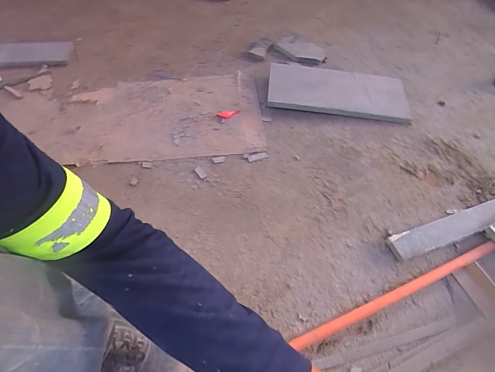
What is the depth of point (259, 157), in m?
0.748
